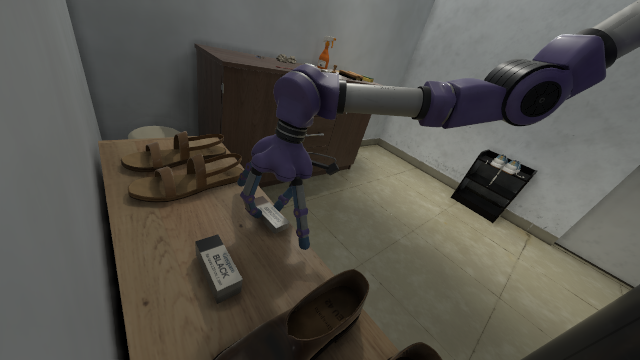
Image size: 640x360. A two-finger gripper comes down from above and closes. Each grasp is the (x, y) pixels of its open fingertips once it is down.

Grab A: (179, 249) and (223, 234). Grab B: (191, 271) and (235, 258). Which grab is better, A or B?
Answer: B

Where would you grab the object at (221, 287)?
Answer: [[193, 283], [238, 260]]

